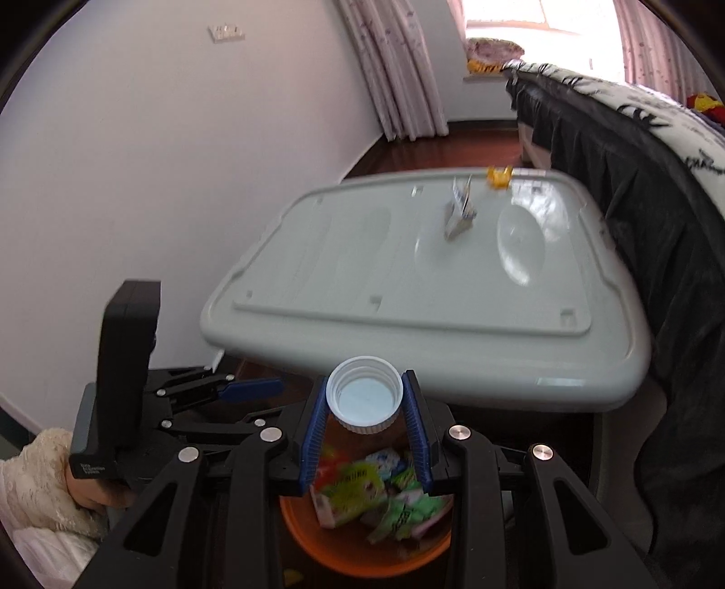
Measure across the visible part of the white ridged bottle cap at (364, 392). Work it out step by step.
Real span: about 3.5 cm
Edge pixels: (364, 356), (364, 434)
Span in the image = 434 - 356 = 78 px
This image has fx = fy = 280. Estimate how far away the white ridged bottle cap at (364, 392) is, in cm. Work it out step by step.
Depth = focal length * real span / span in the image = 280 * 3.5 / 78 = 12.6 cm
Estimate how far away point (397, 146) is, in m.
1.797
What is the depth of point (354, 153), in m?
1.482
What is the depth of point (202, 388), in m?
0.181
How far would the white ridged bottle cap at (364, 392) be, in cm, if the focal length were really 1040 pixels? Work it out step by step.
Depth = focal length * real span / span in the image = 1040 * 3.5 / 78 = 46.7 cm
